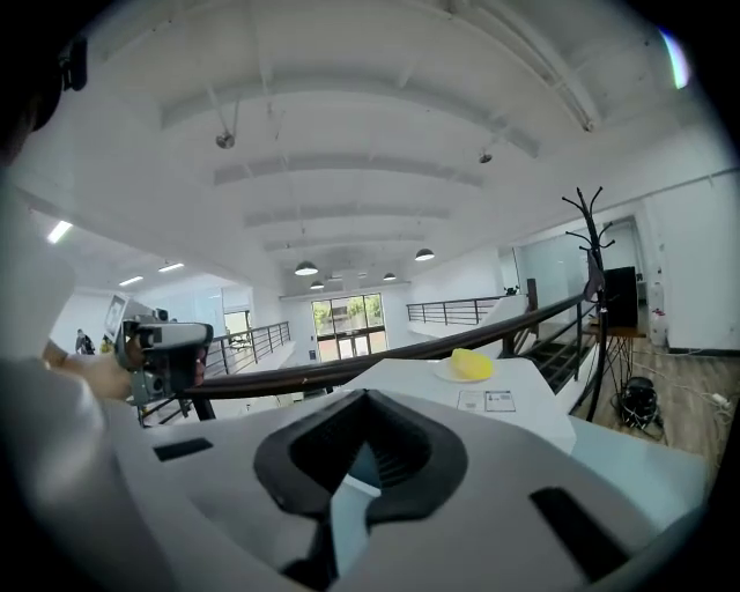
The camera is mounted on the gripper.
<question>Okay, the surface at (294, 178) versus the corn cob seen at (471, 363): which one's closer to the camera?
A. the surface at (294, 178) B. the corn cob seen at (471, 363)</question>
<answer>B</answer>
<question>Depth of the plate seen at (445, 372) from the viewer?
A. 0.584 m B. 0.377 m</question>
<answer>B</answer>
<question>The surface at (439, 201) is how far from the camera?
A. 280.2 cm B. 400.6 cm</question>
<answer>B</answer>
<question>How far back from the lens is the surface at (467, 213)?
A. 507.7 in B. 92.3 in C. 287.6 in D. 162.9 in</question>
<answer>D</answer>
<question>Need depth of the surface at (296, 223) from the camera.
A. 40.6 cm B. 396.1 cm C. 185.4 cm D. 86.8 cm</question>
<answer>B</answer>
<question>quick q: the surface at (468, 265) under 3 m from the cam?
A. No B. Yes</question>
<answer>A</answer>
